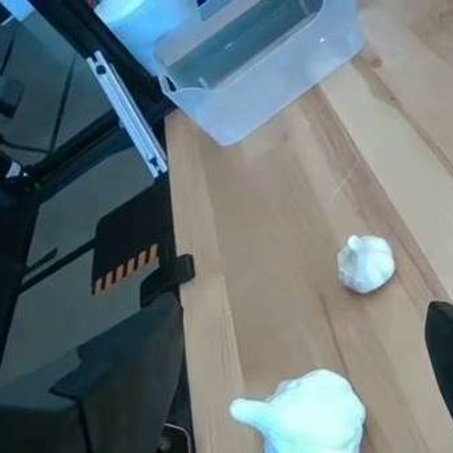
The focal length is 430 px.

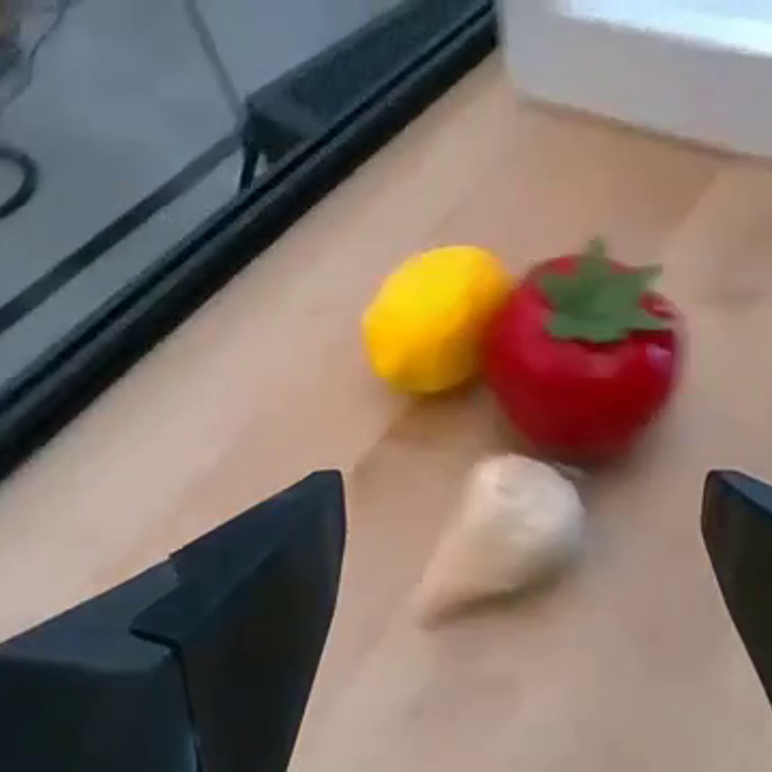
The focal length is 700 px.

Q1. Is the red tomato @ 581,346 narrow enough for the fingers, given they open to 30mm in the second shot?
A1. no

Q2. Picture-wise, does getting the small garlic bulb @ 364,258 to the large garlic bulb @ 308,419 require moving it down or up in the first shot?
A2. down

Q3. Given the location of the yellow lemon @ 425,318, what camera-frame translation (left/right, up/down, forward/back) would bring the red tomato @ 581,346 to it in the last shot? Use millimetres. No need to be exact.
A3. 51 to the left, 12 up and 31 forward

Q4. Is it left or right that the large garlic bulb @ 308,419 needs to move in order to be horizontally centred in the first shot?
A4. left

